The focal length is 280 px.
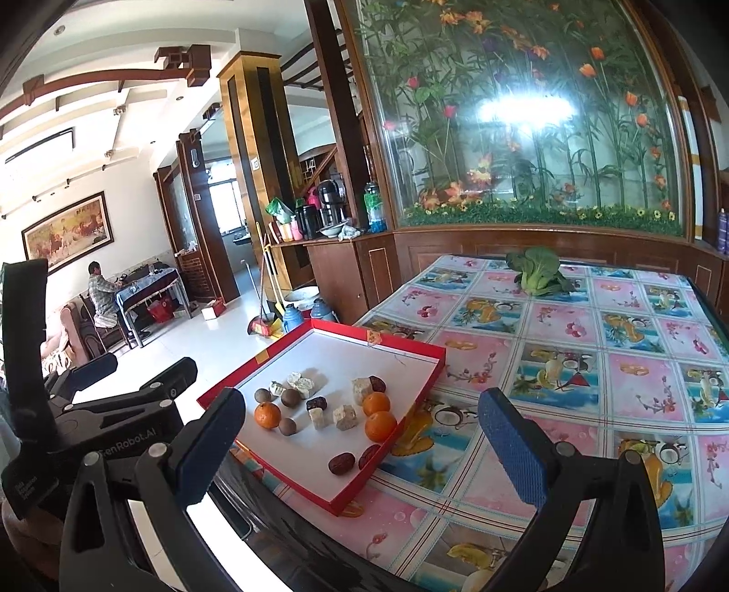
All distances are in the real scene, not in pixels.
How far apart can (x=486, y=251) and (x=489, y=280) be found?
828 millimetres

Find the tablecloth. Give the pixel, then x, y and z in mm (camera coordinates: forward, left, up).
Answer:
(592, 364), at (287, -323, -80)

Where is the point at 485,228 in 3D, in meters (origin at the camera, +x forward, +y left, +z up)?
(1.277, -0.620, 0.398)

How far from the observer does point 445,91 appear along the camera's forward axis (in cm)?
111.0

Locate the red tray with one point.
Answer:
[413,401]

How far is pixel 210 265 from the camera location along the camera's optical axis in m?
3.301

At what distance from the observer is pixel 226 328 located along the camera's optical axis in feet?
8.794

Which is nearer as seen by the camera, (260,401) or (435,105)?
(260,401)

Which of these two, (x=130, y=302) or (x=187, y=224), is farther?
(x=187, y=224)

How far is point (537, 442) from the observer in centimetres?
6.7

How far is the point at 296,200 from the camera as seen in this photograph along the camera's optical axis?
2148mm

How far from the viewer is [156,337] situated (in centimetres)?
284.3

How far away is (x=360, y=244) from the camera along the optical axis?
5.340 feet

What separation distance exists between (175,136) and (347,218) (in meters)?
3.045

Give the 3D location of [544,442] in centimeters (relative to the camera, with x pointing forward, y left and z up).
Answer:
(6.6, -5.7, -4.2)

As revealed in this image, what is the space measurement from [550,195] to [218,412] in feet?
5.030

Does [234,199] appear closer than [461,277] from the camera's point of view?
No

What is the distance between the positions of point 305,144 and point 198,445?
6081 millimetres

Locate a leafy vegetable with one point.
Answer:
[538, 273]

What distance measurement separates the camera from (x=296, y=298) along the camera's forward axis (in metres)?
2.090
